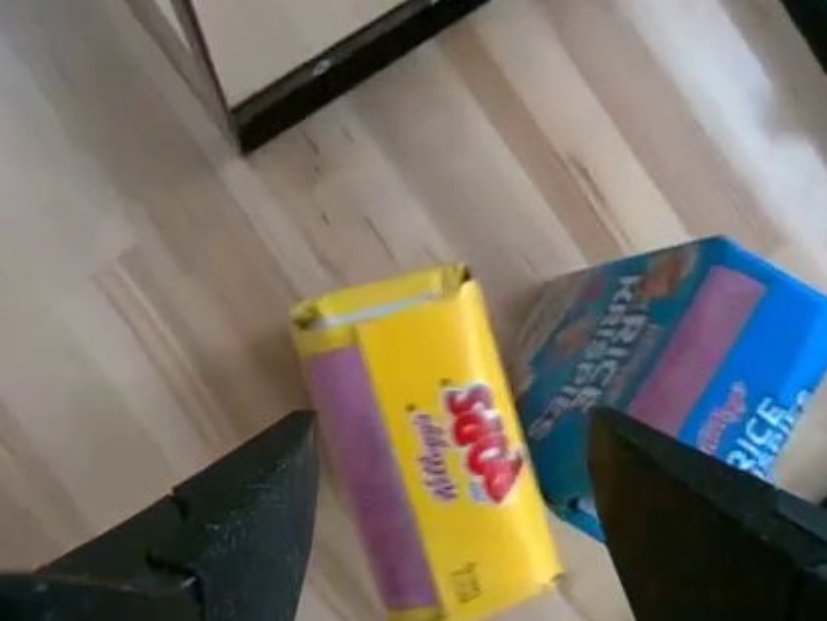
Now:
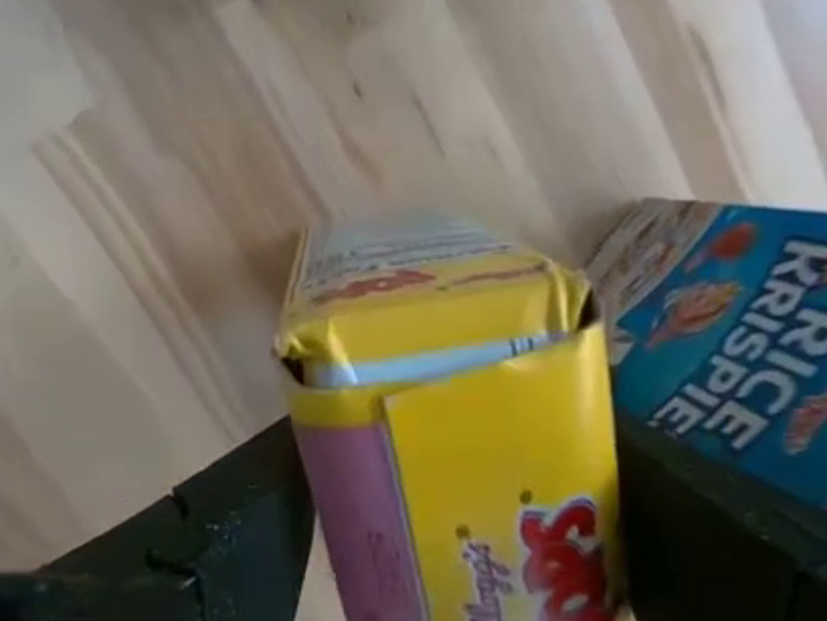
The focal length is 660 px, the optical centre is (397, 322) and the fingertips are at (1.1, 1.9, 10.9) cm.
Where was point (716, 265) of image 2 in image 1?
[585, 307]
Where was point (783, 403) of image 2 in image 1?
[609, 377]
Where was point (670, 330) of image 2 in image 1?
[558, 357]
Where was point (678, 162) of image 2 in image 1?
[575, 247]
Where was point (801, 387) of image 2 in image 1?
[619, 364]
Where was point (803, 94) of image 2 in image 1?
[667, 192]
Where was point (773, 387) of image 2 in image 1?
[606, 370]
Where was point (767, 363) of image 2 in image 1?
[605, 356]
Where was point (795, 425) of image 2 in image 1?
[614, 387]
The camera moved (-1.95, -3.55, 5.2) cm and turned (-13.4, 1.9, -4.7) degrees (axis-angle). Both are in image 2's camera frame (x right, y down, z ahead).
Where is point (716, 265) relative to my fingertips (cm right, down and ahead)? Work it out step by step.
In image 1: (585, 307)
Lens distortion: small
Corrected for the turn = (585, 307) rotated by (13.4, -1.9, 4.7) degrees = (574, 165)
Parallax in x = 574 − 716 = -142 px
Pixels from centre = 574 − 397 = 177 px
Depth = (focal length × move right − pixels from centre × move ahead) / parallax = (660 × (-1.95) − 177 × 5.2) / (-142) = (-1287 − 920.4) / (-142) = -2207.4 / (-142) = 15.5 cm
Right of the camera = (x − centre x) × depth / focal length = (716 − 397) × 15.5 / 660 = 7.5 cm
Down from the camera = (y − centre y) × depth / focal length = (265 − 322) × 15.5 / 660 = -1.3 cm
Offset = (right, down, depth) − fingertips = (7.5, -1.3, 15.5) − (1.1, 1.9, 10.9) = (6.4, -3.2, 4.6) cm
Would closing now pinch that exact spot? no
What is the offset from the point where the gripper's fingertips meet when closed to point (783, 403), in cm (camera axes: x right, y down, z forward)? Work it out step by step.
In image 1: (609, 377)
Lens distortion: small
Corrected for the turn = (609, 377) rotated by (13.4, -1.9, 4.7) degrees = (587, 238)
Parallax in x = 587 − 783 = -196 px
Pixels from centre = 587 − 397 = 190 px
Depth = (focal length × move right − pixels from centre × move ahead) / parallax = (660 × (-1.95) − 190 × 5.2) / (-196) = (-1287 − 988) / (-196) = -2275 / (-196) = 11.6 cm
Right of the camera = (x − centre x) × depth / focal length = (783 − 397) × 11.6 / 660 = 6.8 cm
Down from the camera = (y − centre y) × depth / focal length = (403 − 322) × 11.6 / 660 = 1.4 cm
Offset = (right, down, depth) − fingertips = (6.8, 1.4, 11.6) − (1.1, 1.9, 10.9) = (5.7, -0.5, 0.7) cm
Would closing now pinch that exact spot? no
